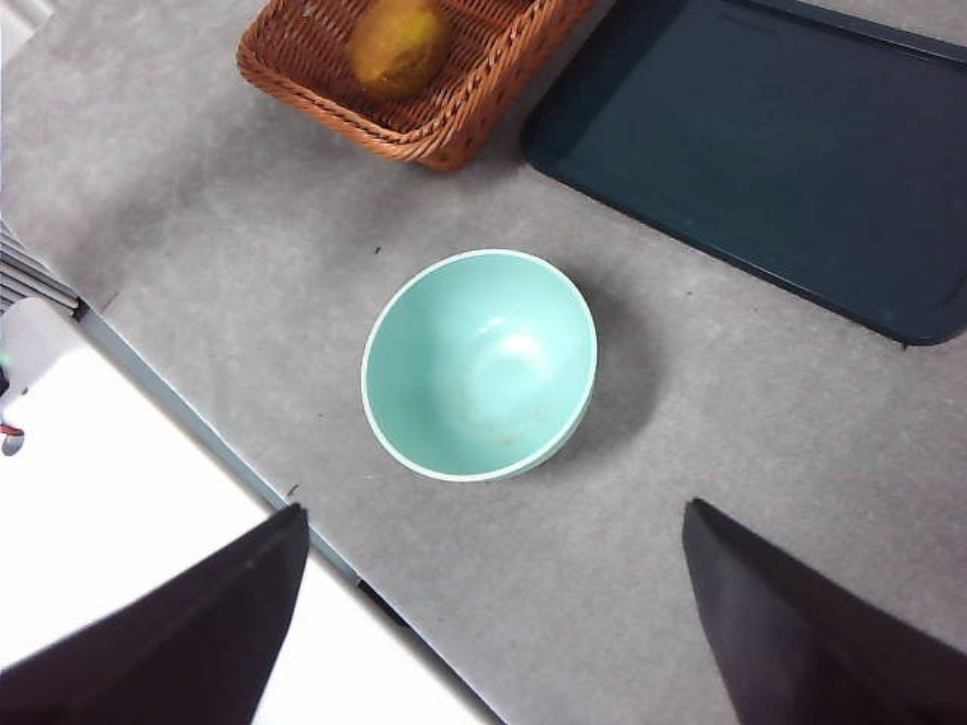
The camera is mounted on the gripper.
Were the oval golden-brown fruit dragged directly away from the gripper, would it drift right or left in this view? Left
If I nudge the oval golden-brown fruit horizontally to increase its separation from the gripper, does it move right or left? Left
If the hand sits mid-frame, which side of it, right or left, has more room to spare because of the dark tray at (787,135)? Left
